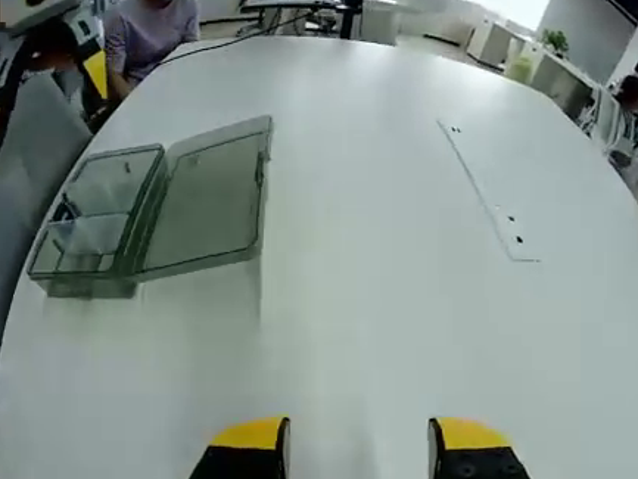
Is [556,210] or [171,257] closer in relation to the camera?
[171,257]

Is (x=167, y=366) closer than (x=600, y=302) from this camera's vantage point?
Yes

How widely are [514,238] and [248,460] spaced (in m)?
0.37

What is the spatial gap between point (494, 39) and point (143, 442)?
193.03 inches

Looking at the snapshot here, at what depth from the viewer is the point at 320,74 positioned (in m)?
0.55

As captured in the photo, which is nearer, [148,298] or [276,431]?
[276,431]

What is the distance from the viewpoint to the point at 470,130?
478 mm

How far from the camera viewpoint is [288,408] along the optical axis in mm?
196

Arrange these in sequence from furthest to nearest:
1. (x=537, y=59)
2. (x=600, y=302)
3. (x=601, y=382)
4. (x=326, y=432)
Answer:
(x=537, y=59), (x=600, y=302), (x=601, y=382), (x=326, y=432)

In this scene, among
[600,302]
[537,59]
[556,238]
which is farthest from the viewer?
[537,59]

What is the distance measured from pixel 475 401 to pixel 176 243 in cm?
26.9

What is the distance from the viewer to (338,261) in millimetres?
279

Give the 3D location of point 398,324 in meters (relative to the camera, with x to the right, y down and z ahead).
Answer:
(0.066, 0.070, 0.243)

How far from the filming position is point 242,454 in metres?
0.08

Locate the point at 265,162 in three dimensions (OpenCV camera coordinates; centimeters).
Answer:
(-4.3, -6.2, 24.1)

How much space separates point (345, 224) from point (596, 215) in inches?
19.05

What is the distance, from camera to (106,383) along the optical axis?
0.617ft

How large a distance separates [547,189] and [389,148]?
0.918ft

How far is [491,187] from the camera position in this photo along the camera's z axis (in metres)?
0.38

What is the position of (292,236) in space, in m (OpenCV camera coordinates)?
(-0.025, -0.003, 0.292)

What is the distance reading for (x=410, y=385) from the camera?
21.2 centimetres

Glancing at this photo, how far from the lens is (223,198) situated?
0.781ft

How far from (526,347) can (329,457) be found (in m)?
0.21
